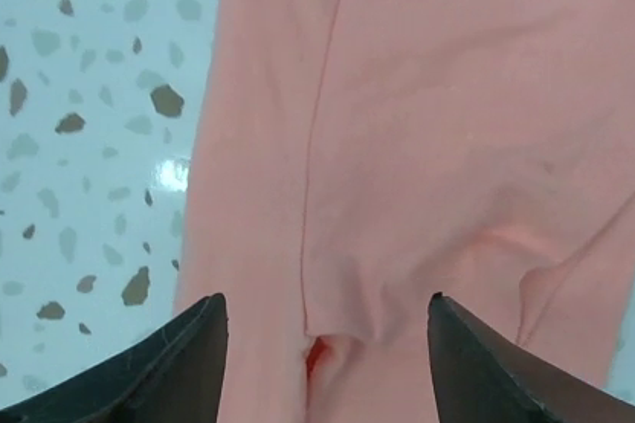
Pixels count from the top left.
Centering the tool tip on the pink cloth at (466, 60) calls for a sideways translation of 6.4 centimetres right.
